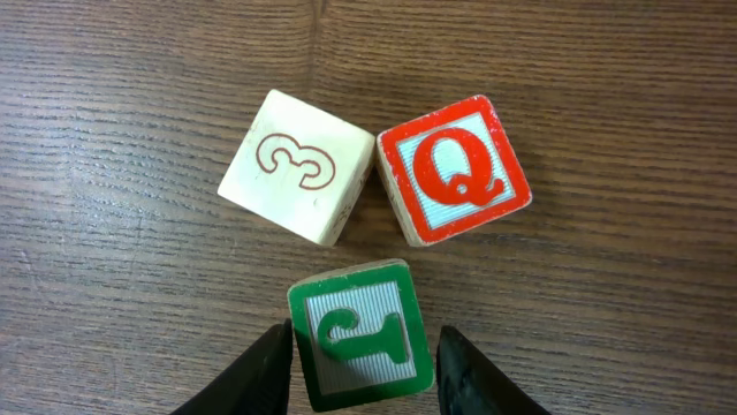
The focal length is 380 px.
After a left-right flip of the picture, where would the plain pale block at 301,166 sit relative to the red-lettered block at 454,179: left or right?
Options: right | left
right
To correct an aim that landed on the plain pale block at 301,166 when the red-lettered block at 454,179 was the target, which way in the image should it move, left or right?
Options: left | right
right
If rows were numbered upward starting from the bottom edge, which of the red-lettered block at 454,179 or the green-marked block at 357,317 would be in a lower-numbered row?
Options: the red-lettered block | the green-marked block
the green-marked block
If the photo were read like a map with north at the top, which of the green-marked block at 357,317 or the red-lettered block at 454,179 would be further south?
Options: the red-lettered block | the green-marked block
the green-marked block
